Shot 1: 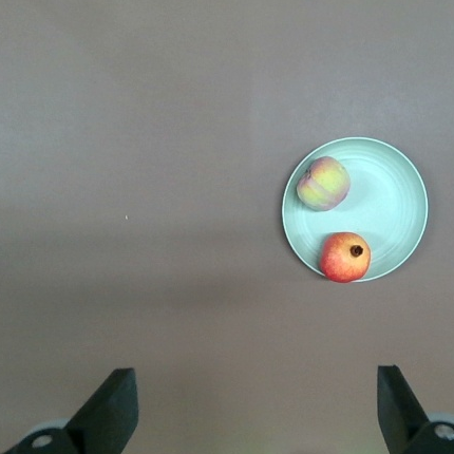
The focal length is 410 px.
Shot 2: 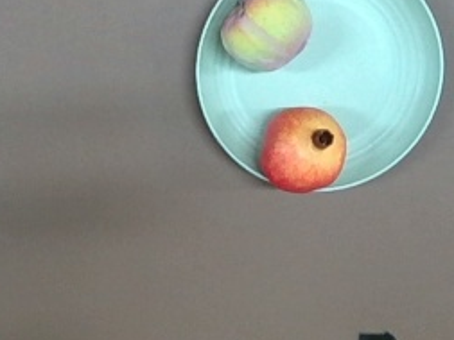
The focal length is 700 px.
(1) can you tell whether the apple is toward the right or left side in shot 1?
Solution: Right
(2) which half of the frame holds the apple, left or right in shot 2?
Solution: Right
